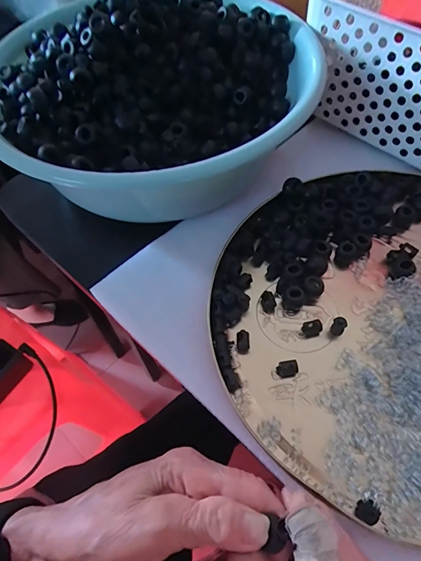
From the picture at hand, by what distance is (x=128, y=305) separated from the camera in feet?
1.167

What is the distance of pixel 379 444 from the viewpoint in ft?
0.780

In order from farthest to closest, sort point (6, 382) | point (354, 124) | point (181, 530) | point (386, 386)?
point (6, 382) > point (354, 124) > point (386, 386) > point (181, 530)

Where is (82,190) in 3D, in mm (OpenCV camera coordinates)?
(-92, -65, 269)

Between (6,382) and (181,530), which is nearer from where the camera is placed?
(181,530)

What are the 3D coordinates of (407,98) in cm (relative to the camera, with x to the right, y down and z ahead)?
(17.3, -16.0, 33.8)

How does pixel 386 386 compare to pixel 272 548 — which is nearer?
pixel 272 548

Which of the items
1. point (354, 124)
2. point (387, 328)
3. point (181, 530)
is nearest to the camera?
point (181, 530)

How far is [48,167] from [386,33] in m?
0.291

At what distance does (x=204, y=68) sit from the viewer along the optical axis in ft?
1.135

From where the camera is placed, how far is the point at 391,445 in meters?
0.237

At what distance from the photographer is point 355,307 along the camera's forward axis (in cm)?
29.6

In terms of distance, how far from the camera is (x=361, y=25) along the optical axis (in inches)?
12.84

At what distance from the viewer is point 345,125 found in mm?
402

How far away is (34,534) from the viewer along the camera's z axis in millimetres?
205

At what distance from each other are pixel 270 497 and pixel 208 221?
9.33 inches

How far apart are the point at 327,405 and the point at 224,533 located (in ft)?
0.360

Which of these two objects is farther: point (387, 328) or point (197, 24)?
point (197, 24)

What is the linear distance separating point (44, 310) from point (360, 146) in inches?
34.79

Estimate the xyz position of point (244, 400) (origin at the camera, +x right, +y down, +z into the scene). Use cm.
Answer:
(2.4, 8.5, 26.1)

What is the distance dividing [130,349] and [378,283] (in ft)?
2.745

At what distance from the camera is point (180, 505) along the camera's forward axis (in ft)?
0.625

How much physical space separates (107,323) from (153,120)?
83.6cm
